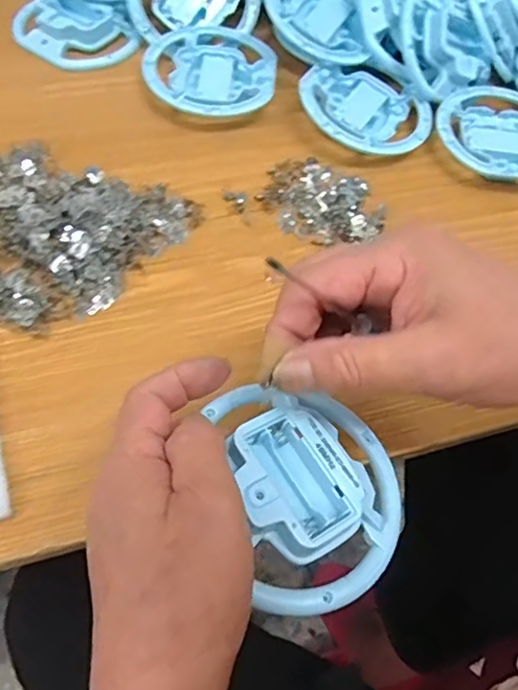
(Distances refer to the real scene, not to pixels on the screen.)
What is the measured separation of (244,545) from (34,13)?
472mm

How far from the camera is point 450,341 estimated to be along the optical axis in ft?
0.70

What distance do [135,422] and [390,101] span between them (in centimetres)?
36.2

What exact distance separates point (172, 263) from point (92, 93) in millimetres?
188

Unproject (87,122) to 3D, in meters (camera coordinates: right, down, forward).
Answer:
(-0.134, -0.174, 0.451)

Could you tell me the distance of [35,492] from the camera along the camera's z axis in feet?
0.97

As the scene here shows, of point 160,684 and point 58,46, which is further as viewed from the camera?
point 58,46

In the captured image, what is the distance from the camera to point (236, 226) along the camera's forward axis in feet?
1.30

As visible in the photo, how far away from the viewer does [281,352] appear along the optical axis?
9.04 inches

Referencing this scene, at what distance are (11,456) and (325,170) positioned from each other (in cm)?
28.4

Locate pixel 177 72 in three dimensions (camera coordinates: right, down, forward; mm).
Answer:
(-65, -219, 461)

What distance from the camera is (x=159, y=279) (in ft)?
1.22

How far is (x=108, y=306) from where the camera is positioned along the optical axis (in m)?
0.36

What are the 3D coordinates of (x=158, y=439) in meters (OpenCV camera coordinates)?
(-0.041, 0.039, 0.236)

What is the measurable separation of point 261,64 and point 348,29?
0.08 meters

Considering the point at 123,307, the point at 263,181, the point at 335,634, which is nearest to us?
the point at 123,307

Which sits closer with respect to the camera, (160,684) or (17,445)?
(160,684)

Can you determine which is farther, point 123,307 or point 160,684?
point 123,307

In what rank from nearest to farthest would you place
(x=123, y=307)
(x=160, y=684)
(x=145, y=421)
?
(x=160, y=684), (x=145, y=421), (x=123, y=307)

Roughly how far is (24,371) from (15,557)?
0.10m

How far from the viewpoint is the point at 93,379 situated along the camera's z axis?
1.099 feet

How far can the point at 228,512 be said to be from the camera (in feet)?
0.68

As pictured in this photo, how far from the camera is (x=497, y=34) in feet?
1.55
